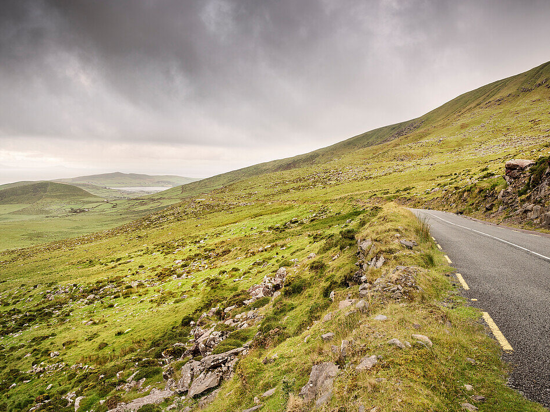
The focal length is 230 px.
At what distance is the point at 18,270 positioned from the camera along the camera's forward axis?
5169cm

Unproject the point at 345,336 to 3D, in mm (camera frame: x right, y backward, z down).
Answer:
(2413, -7824, 4473)

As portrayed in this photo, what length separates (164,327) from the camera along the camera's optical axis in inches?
721

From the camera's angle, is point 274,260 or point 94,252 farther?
point 94,252

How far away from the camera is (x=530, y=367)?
5745mm

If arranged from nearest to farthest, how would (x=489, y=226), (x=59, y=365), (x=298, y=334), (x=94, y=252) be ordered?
(x=298, y=334) < (x=59, y=365) < (x=489, y=226) < (x=94, y=252)

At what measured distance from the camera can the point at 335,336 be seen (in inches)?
321

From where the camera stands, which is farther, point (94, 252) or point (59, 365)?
point (94, 252)

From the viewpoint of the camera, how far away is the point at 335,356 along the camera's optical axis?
6.99 meters

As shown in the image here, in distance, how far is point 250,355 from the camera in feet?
33.8

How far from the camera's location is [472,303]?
902cm

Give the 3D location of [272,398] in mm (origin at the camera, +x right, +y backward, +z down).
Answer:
(-62, -7039, 5939)

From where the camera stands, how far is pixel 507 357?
241 inches

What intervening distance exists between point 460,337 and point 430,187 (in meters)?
55.7

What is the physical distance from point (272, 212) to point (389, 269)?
1829 inches

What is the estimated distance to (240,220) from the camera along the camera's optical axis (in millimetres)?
57882

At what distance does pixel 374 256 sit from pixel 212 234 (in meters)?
42.3

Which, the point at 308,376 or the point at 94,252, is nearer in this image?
the point at 308,376

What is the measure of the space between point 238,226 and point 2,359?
35.4 m

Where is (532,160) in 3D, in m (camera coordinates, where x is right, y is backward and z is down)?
(34.55, -30.94, -6.00)

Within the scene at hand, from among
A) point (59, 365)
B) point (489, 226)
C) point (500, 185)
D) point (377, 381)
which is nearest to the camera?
point (377, 381)

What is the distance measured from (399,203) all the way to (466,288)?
4216 cm

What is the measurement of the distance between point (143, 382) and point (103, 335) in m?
10.9
